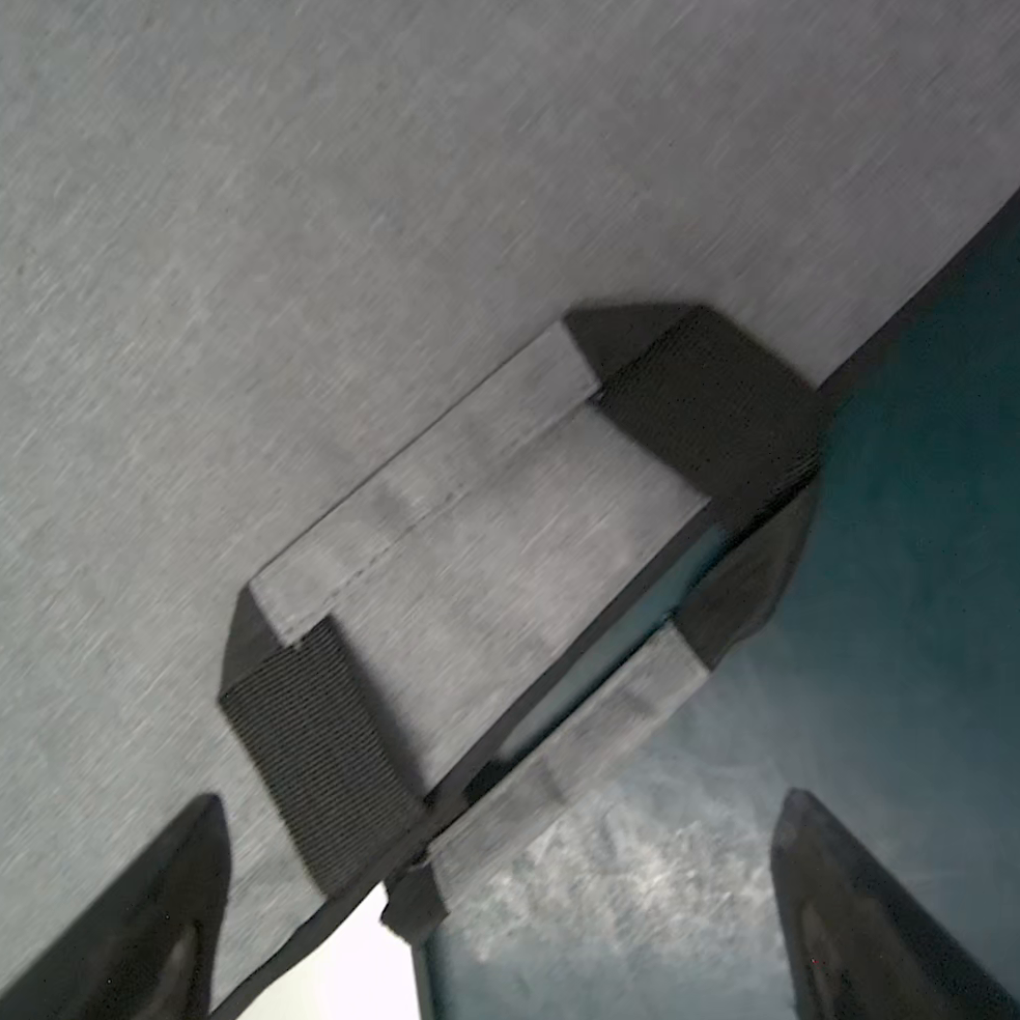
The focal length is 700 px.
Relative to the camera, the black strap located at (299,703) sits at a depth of 7.2 in.
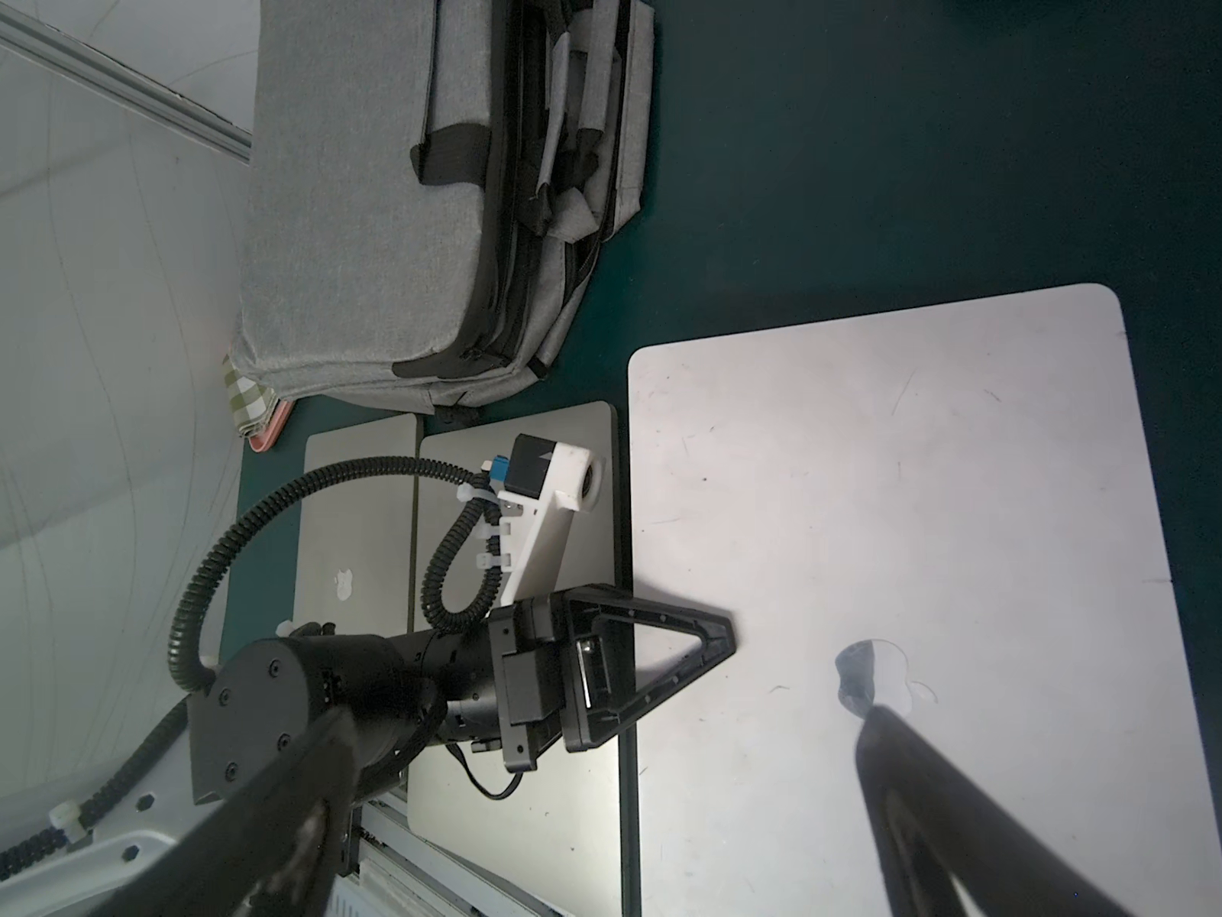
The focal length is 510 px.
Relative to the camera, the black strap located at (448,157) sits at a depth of 13.8 in.
